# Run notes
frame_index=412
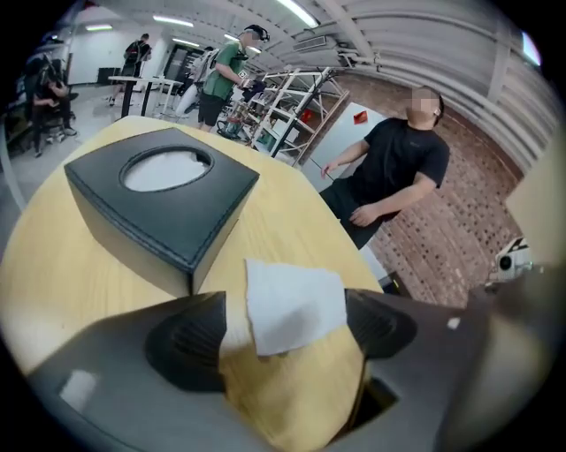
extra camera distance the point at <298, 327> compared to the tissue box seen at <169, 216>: 7.0 centimeters
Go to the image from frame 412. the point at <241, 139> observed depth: 277.9 centimeters
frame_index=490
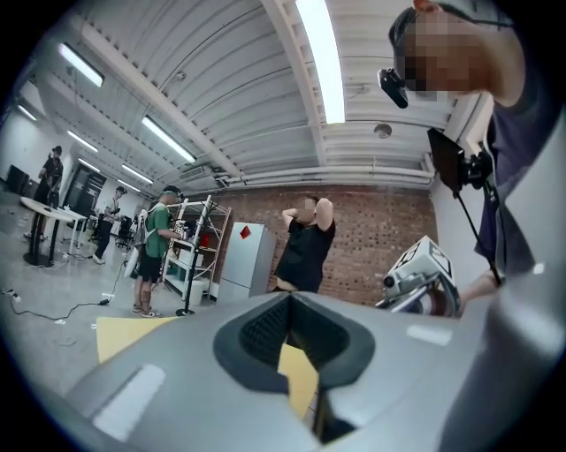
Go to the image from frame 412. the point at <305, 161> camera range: 240.0 centimeters
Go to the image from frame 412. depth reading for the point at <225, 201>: 7.9 centimeters
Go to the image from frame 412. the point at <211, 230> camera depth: 6.3 centimeters
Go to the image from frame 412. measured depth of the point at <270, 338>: 10.1 centimeters
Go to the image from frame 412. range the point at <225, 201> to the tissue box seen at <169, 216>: 3.4 centimeters
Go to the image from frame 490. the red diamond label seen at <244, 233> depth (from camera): 181.6 centimeters
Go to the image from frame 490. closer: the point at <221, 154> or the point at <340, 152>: The point at <340, 152>
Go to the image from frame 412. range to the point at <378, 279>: 143.8 centimeters
